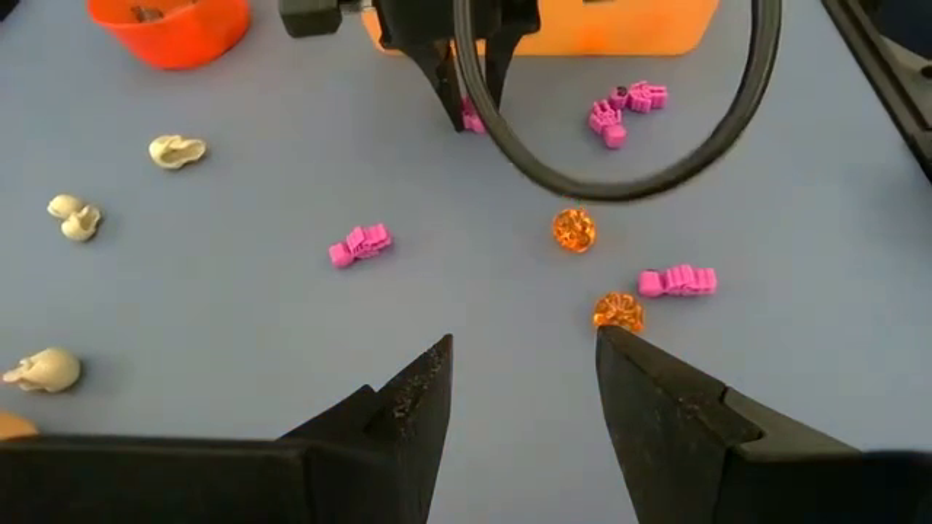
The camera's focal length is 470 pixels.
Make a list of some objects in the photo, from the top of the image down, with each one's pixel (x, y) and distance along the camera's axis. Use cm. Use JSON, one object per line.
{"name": "orange plastic container", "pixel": [191, 34], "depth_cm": 35.8}
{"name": "beige plastic toy", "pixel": [168, 152], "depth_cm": 31.4}
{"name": "beige plastic toy", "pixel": [63, 205], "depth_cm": 30.2}
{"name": "beige plastic toy", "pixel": [80, 226], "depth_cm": 29.3}
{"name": "orange translucent gem", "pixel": [573, 229], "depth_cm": 24.8}
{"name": "orange translucent gem", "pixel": [616, 309], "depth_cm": 22.3}
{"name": "beige plastic toy", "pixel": [51, 370], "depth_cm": 23.7}

